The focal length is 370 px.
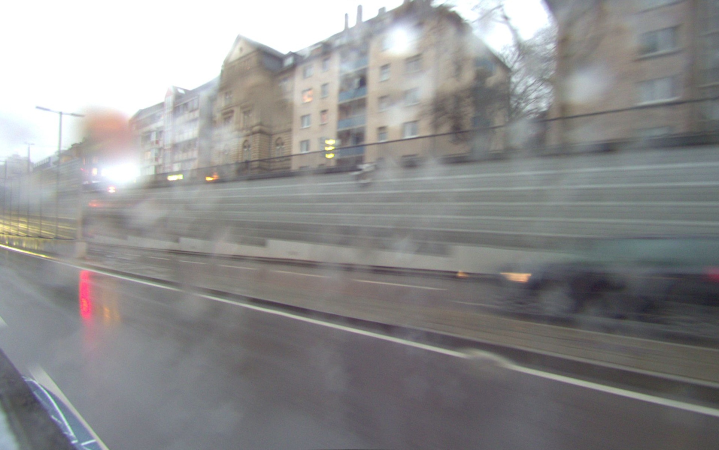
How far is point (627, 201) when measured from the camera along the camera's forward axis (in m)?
10.8

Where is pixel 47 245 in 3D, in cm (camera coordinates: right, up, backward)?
(-1877, -126, -2288)

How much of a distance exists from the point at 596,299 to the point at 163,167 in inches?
2732

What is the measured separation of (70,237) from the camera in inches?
777

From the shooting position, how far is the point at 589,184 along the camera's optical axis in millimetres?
11567

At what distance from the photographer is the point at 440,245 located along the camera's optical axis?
48.6 ft

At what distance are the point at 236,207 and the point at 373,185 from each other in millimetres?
11679

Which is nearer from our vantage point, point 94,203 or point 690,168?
point 690,168

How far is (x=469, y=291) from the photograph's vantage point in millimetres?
13851

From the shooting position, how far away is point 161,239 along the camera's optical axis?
32.7m

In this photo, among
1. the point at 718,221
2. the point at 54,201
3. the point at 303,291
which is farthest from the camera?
the point at 54,201

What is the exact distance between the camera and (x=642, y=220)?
34.8 ft

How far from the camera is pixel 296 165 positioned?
4378 cm

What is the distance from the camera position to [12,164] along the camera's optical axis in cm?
3905

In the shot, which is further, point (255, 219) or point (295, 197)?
point (255, 219)

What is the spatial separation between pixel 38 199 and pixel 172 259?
967cm

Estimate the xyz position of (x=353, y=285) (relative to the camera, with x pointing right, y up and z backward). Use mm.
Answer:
(-3, -2845, -17633)

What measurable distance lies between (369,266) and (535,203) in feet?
24.5

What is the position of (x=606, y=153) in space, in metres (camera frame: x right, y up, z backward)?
(7.55, 2.04, -11.18)

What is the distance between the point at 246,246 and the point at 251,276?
1921mm

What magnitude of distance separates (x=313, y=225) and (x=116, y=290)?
36.1 feet

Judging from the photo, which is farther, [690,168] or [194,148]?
[194,148]

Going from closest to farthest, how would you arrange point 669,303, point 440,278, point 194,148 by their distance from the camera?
point 669,303, point 440,278, point 194,148
